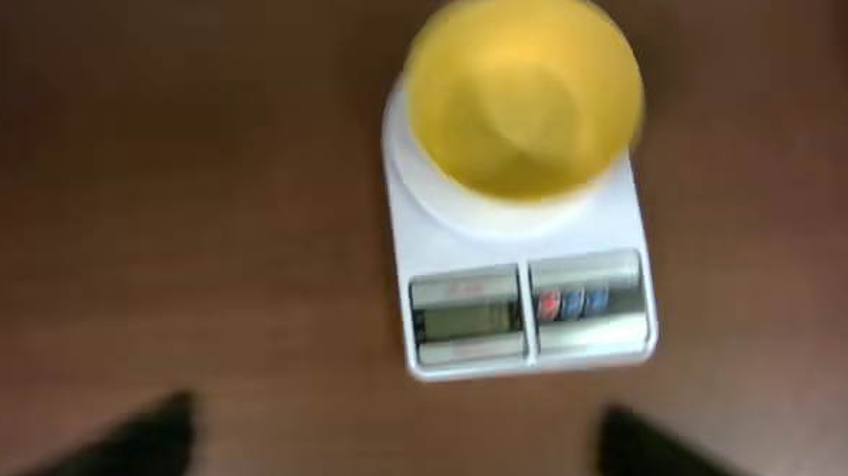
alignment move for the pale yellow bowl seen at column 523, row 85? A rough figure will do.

73 mm to the right, then 43 mm up

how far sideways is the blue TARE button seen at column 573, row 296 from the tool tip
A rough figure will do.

104 mm to the right

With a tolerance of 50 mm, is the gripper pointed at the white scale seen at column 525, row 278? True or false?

False

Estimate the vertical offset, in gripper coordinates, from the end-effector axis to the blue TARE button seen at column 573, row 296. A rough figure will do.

73 mm down

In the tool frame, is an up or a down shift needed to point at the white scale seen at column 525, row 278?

Down

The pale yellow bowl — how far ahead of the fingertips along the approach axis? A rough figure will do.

230 mm

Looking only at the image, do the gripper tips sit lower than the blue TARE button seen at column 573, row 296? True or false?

True

